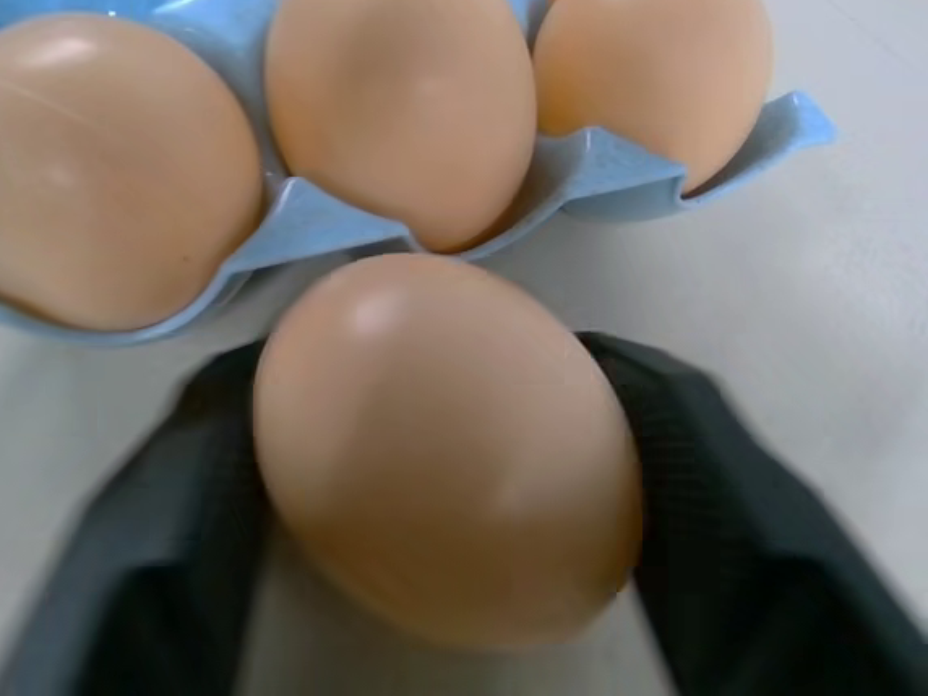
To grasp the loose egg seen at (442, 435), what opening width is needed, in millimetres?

about 48 mm

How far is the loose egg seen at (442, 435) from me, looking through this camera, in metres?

about 0.064 m

